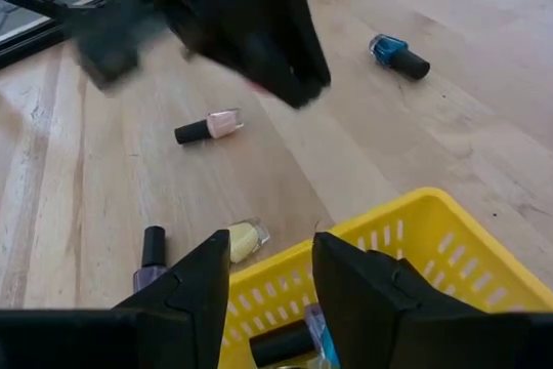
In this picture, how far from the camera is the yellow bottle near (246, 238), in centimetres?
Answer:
approximately 21.3 centimetres
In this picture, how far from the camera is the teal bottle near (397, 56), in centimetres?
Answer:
approximately 28.3 centimetres
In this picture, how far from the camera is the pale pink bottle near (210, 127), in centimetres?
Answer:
approximately 29.1 centimetres
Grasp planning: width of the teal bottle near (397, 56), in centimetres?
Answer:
approximately 2.5 centimetres
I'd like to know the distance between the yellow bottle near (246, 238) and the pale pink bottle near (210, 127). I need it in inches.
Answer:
approximately 4.7 inches
